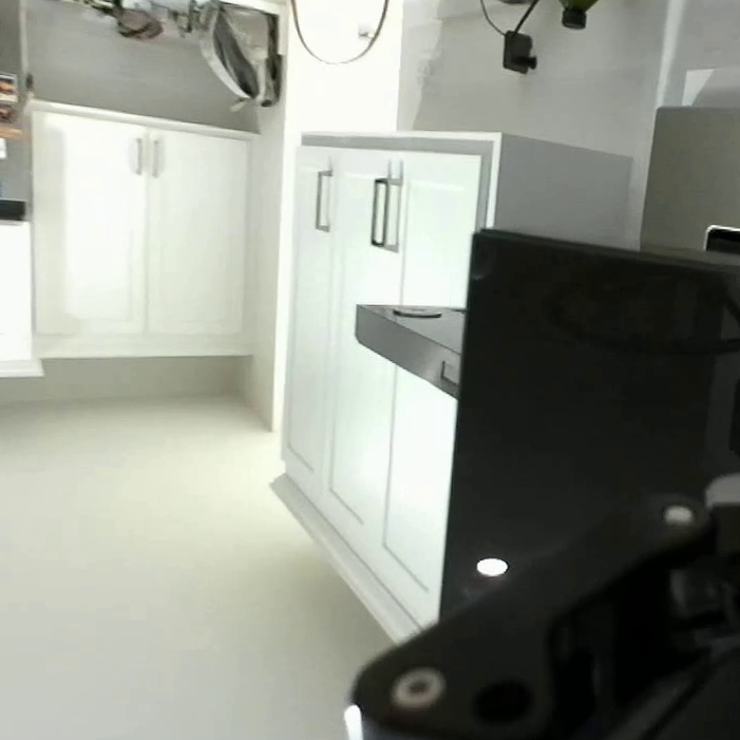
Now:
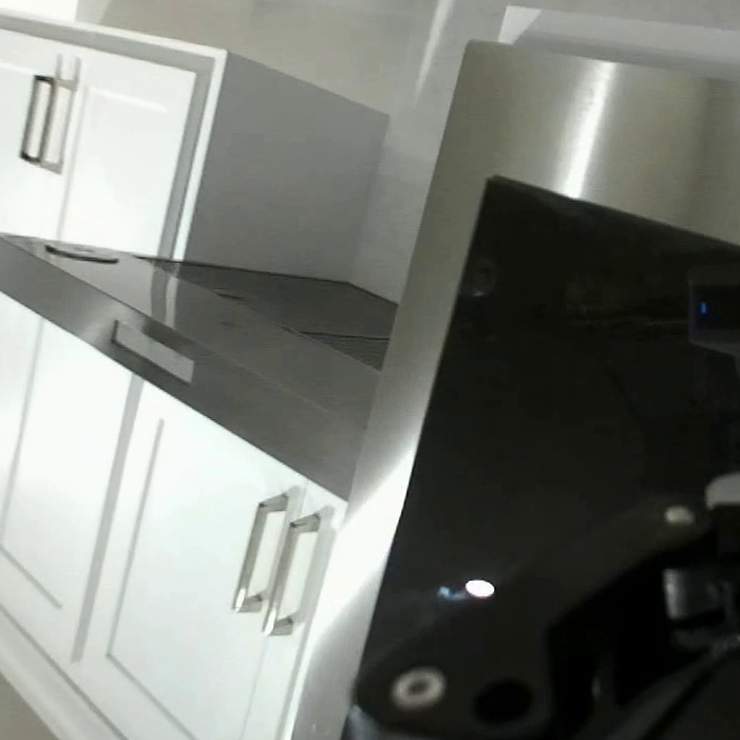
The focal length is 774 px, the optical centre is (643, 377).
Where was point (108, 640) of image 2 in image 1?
hidden
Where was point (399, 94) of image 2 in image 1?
[639, 137]
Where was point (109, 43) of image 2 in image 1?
[420, 144]
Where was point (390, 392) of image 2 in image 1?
hidden
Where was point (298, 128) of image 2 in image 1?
[561, 184]
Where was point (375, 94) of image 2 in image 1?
[620, 141]
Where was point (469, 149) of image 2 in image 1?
[668, 193]
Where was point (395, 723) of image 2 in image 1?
on the gripper
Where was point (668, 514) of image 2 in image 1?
on the gripper
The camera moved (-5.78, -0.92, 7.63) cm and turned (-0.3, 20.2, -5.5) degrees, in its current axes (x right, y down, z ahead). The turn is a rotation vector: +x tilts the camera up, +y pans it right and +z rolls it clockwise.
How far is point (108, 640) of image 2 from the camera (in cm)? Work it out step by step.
Match in image 1: hidden, so can't triangulate
Estimated depth ≈ 80.9 cm
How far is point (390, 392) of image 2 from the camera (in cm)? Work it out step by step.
Match in image 1: hidden, so can't triangulate
Estimated depth ≈ 44.3 cm
